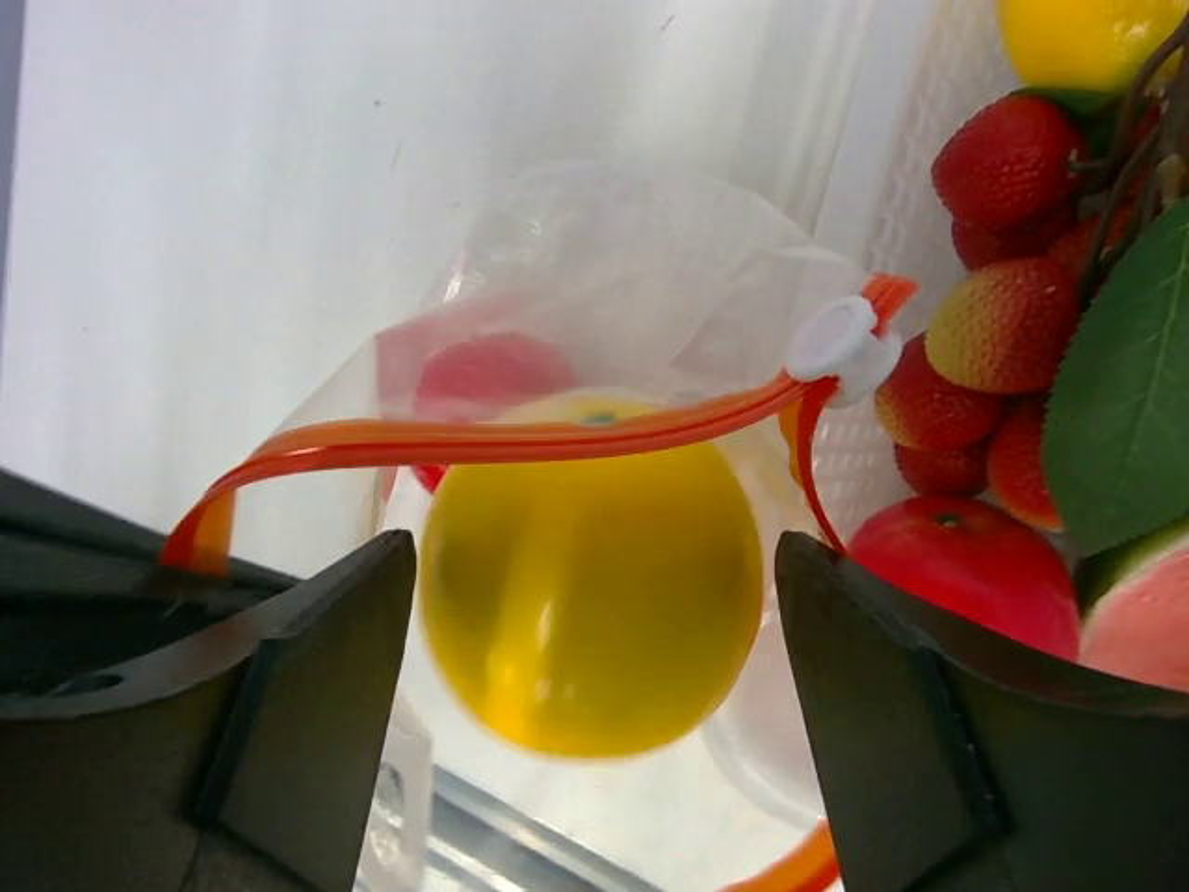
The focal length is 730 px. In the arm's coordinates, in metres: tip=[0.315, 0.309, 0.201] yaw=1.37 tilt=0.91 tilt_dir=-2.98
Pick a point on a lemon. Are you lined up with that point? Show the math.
Lemon: at (591, 590)
Where the gripper would land if lowered vertically: (593, 548)
Error right in the image ≈ 0.008 m
Error up in the image ≈ -0.004 m
Image right, in the arm's axes = (cos(yaw), sin(yaw)) = (cos(1.37), sin(1.37)) = (0.199, 0.980)
Image up, in the arm's axes = (-sin(yaw), cos(yaw)) = (-0.980, 0.199)
Move = error right * image right + error up * image up = 0.008 * (0.199, 0.980) + (-0.004) * (-0.980, 0.199) = (0.006, 0.007) m
New position = tip + move = (0.315, 0.309) + (0.006, 0.007) = (0.321, 0.316) m
Distance to move = sqrt(0.006^2 + 0.007^2) = 0.009 m
Lined up (within 0.02 m)? 0.009 < 0.02, so yes
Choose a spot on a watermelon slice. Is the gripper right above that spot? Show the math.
Watermelon slice: at (1134, 586)
Where the gripper would land if lowered vertically: (593, 548)
Error right in the image ≈ 0.119 m
Error up in the image ≈ -0.025 m
Image right, in the arm's axes = (cos(yaw), sin(yaw)) = (cos(1.37), sin(1.37)) = (0.199, 0.980)
Image up, in the arm's axes = (-sin(yaw), cos(yaw)) = (-0.980, 0.199)
Move = error right * image right + error up * image up = 0.119 * (0.199, 0.980) + (-0.025) * (-0.980, 0.199) = (0.048, 0.112) m
New position = tip + move = (0.315, 0.309) + (0.048, 0.112) = (0.363, 0.421) m
Distance to move = sqrt(0.048^2 + 0.112^2) = 0.122 m
Lined up (within 0.02 m)? 0.122 >= 0.02, so no
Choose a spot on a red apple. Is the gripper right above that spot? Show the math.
Red apple: at (963, 556)
Where the gripper would land if lowered vertically: (593, 548)
Error right in the image ≈ 0.072 m
Error up in the image ≈ -0.016 m
Image right, in the arm's axes = (cos(yaw), sin(yaw)) = (cos(1.37), sin(1.37)) = (0.199, 0.980)
Image up, in the arm's axes = (-sin(yaw), cos(yaw)) = (-0.980, 0.199)
Move = error right * image right + error up * image up = 0.072 * (0.199, 0.980) + (-0.016) * (-0.980, 0.199) = (0.030, 0.067) m
New position = tip + move = (0.315, 0.309) + (0.030, 0.067) = (0.345, 0.376) m
Distance to move = sqrt(0.030^2 + 0.067^2) = 0.073 m
Lined up (within 0.02 m)? 0.073 >= 0.02, so no
